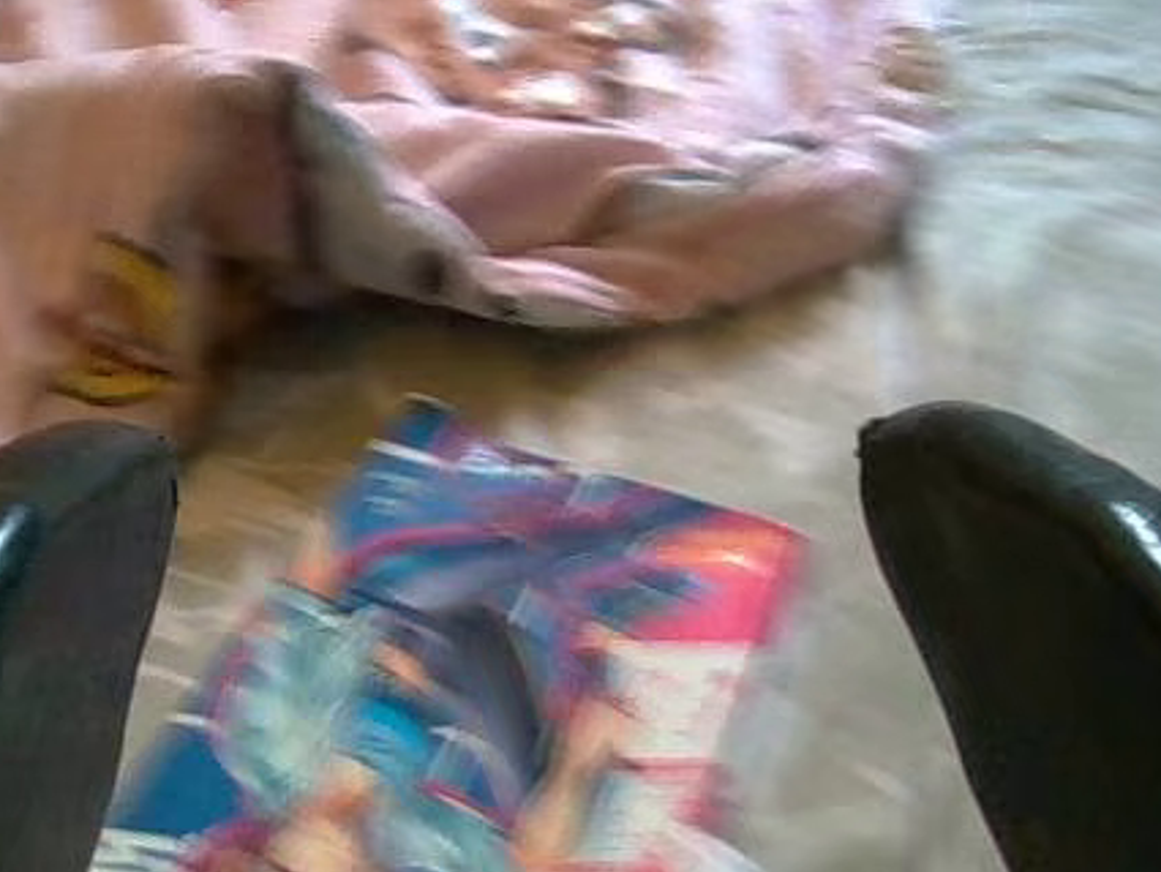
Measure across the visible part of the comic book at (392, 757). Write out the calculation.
Actual size ≈ 13.7 cm
Opposite edges: (197, 688), (660, 852)
Size in pixels = √((660 - 197)² + (852 - 688)²) = 491 px
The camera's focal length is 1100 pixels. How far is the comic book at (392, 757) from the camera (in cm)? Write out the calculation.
Depth = focal length × actual size / size in pixels = 1100 × 13.7 / 491 = 30.7 cm
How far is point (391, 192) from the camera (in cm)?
38.2
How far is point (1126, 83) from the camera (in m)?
0.59
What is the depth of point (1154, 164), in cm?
53.4
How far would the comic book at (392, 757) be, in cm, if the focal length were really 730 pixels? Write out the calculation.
Depth = focal length × actual size / size in pixels = 730 × 13.7 / 491 = 20.4 cm
